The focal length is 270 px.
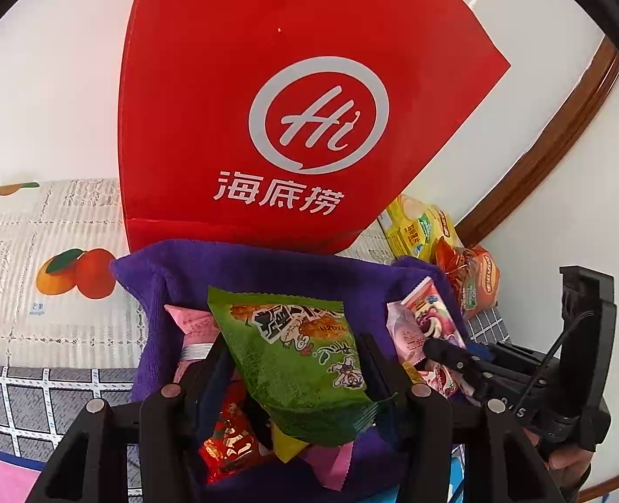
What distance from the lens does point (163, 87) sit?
0.099m

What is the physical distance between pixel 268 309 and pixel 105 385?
0.143 meters

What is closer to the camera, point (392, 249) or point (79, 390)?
point (79, 390)

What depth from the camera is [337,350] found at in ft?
0.300

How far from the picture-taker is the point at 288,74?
11.4 cm

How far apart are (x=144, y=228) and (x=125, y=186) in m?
0.045

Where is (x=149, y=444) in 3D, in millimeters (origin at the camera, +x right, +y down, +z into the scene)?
(-39, 47, 44)

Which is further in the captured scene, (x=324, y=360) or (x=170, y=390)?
(x=324, y=360)

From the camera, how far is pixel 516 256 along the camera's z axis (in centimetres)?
52.5

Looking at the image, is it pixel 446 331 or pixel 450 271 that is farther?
pixel 450 271

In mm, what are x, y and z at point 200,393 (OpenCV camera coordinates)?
(-33, 43, 69)

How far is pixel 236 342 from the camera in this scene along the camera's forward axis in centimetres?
9.7

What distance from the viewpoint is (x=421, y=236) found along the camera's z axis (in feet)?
1.147

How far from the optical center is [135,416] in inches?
2.26

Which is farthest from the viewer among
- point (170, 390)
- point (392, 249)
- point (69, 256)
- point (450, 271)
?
point (392, 249)

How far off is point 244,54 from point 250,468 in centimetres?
24.7

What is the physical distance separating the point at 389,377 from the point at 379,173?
15.9 cm

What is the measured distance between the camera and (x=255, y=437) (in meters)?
0.141

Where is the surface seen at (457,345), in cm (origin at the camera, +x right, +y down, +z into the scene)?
(12.7, 7.7, 19.4)

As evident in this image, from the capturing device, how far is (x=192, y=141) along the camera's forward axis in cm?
13.4

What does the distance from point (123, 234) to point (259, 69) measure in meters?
0.194

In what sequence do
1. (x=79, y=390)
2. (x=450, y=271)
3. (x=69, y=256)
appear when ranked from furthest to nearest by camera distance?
(x=450, y=271) > (x=69, y=256) > (x=79, y=390)

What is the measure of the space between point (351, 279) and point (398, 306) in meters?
0.064
